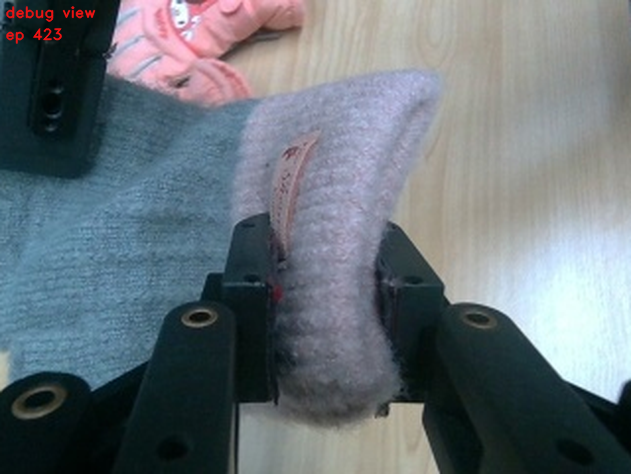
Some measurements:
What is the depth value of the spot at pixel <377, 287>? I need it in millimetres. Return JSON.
{"answer_mm": 88}
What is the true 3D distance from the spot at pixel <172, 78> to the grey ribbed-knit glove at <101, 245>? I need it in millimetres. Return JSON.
{"answer_mm": 293}
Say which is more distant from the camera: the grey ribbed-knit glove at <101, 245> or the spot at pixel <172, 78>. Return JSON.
{"answer": "spot at pixel <172, 78>"}
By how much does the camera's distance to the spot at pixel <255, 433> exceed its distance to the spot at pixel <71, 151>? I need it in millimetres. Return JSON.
{"answer_mm": 164}
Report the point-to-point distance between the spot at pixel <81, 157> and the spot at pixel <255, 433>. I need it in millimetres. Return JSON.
{"answer_mm": 217}
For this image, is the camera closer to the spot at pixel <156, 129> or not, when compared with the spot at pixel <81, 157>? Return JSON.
{"answer": false}
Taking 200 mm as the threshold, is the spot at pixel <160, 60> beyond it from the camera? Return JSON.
{"answer": true}
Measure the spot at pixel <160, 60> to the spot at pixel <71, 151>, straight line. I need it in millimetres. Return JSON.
{"answer_mm": 296}
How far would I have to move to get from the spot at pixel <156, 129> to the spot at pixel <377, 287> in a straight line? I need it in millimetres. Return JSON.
{"answer_mm": 84}
